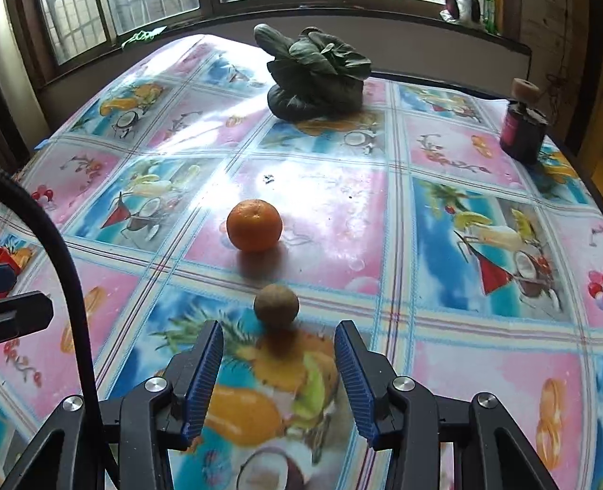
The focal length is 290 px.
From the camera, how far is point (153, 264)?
7.24 inches

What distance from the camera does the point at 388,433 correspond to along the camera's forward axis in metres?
0.062

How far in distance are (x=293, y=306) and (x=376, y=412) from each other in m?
0.079

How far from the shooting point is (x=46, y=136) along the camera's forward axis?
1.257 m

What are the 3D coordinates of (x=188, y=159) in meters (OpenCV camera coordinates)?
(-0.116, -0.090, 0.278)

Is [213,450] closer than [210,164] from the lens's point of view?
Yes

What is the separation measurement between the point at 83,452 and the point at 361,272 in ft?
0.529

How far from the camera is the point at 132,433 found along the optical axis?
51 mm

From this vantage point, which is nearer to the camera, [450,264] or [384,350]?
[384,350]

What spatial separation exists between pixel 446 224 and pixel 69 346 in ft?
0.912

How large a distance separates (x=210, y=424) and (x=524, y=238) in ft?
0.821

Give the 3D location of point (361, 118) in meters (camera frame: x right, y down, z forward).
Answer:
(0.073, -0.150, 0.319)

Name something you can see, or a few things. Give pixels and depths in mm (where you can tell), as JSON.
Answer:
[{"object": "black cable", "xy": [50, 227]}, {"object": "dark jar", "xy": [522, 132]}, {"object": "small brown round fruit", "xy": [276, 305], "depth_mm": 140}]

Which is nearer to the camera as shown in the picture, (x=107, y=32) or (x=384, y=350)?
(x=384, y=350)

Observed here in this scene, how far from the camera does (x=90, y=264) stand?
18.8 centimetres

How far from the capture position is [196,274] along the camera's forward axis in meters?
0.177

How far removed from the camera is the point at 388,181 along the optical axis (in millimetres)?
231

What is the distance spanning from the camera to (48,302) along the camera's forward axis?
96mm
